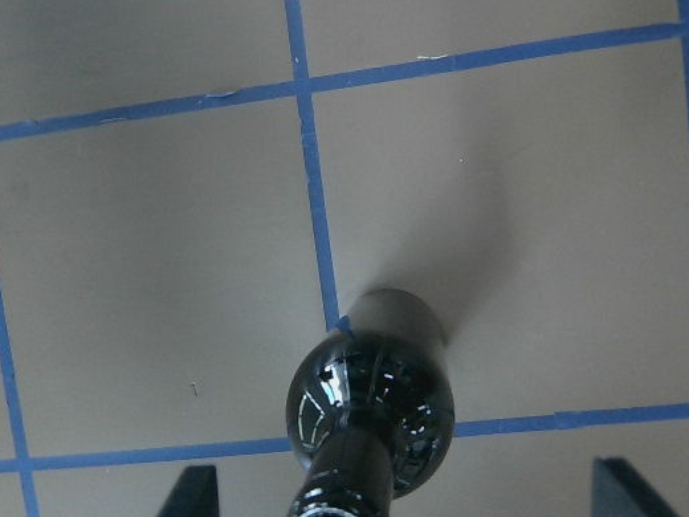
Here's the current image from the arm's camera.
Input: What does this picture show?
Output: A glossy, dark bottle seen from above on a greyish surface marked with a grid of blue tape, with dark gripper tips at the bottom edge.
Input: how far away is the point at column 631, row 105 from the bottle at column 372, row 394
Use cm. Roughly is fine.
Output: 26
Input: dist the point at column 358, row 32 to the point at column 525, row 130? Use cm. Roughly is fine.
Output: 12
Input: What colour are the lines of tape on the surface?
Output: The lines of tape are blue.
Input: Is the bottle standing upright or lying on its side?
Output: The bottle is standing upright.
